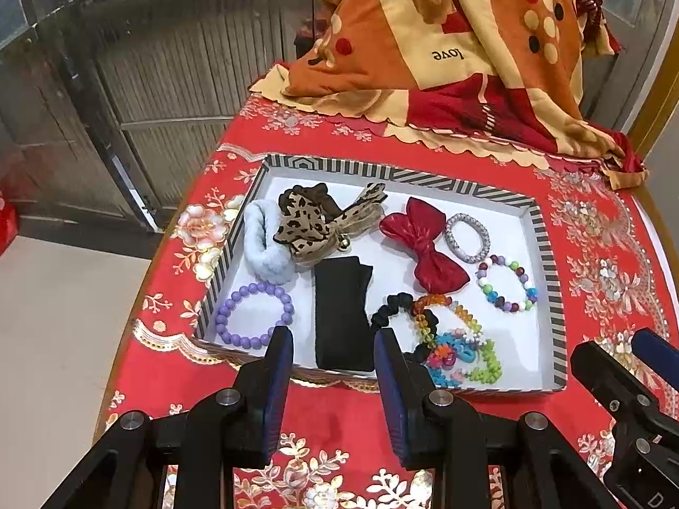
If a tool sweeps the shiny red satin bow near (421, 224) leftward in the camera image, does the shiny red satin bow near (421, 224) get closer to the pale blue fluffy scrunchie?
=> yes
Measuring each object's horizontal distance from the right edge of the image, which is closer, the shiny red satin bow near (421, 224) or the pale blue fluffy scrunchie?
=> the shiny red satin bow
